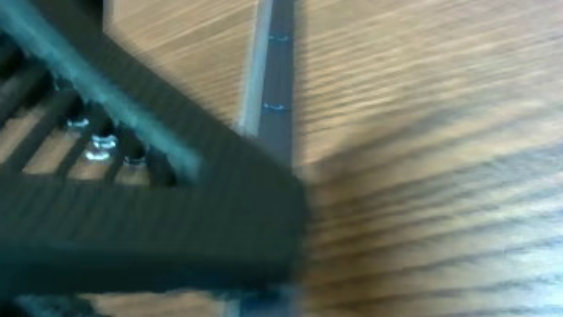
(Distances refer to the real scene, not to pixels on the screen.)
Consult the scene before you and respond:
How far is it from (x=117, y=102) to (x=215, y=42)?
0.744ft

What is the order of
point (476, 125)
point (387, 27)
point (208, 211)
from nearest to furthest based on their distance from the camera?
point (208, 211)
point (476, 125)
point (387, 27)

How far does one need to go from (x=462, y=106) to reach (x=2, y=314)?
162 millimetres

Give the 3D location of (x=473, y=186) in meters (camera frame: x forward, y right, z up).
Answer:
(0.173, 0.064, -0.010)

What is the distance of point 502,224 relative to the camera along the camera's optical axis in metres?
0.162

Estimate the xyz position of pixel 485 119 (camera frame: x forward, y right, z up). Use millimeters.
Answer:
(182, 71, 13)

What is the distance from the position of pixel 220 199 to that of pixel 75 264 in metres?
0.018

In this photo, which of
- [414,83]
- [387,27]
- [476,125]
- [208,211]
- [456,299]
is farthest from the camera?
[387,27]

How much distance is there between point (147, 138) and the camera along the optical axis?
6.6cm

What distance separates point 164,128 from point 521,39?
16.4cm

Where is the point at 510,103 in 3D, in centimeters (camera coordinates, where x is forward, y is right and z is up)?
(18.0, 7.8, 1.8)

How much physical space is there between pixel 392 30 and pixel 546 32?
0.196 ft

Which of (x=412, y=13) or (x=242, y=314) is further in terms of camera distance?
(x=412, y=13)

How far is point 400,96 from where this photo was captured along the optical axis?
0.673 feet

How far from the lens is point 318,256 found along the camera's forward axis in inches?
7.49

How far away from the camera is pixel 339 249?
187mm

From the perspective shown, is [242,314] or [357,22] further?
[357,22]

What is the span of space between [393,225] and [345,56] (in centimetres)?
8.5

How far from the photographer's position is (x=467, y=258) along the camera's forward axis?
162 mm

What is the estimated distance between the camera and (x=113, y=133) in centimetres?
7.0

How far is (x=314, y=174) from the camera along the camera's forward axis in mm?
209

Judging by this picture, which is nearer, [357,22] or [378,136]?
[378,136]

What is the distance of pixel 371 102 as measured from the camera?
210 mm
